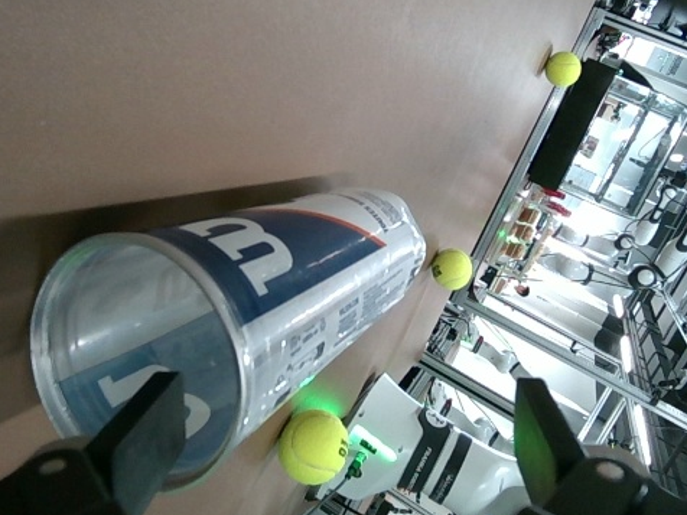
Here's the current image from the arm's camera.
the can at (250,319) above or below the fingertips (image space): above
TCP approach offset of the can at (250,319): 0.3 inches
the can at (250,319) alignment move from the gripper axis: 1.2 inches left; 1.0 inches up
